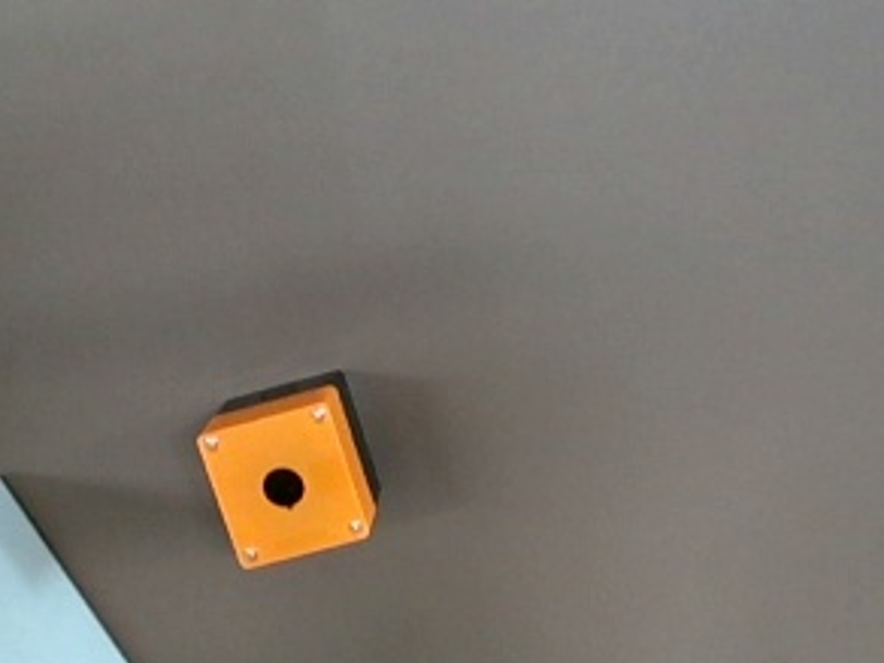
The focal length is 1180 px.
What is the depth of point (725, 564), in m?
0.68
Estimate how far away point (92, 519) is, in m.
0.68
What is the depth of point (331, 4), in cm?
62.2
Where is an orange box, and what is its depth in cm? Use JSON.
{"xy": [286, 452], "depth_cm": 60.7}
